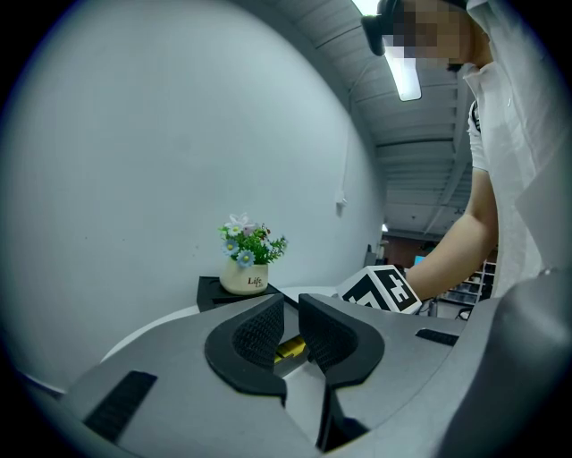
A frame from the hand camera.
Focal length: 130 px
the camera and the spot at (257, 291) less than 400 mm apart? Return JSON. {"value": true}
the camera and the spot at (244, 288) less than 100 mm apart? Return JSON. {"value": false}
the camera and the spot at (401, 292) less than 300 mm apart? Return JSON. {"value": true}
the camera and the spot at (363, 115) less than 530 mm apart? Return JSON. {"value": false}
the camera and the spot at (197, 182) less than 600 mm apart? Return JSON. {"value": true}
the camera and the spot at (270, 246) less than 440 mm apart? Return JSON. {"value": true}
